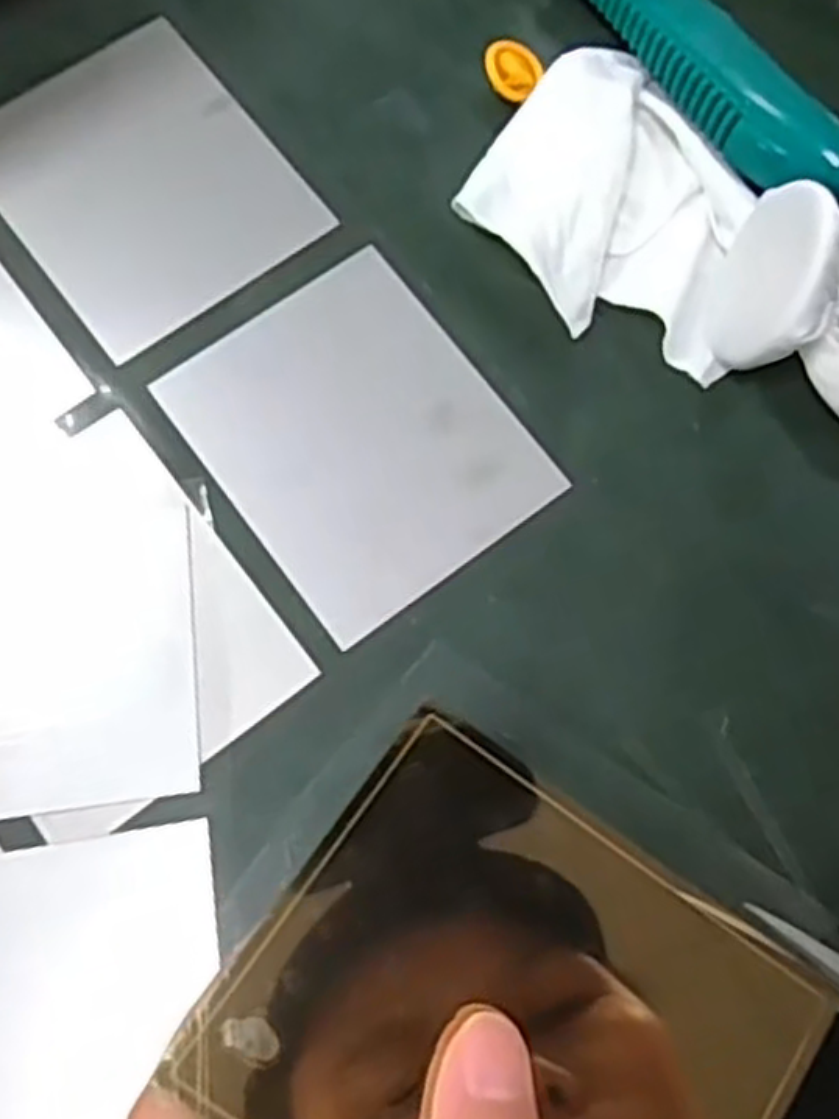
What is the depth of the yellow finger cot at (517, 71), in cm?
33.4
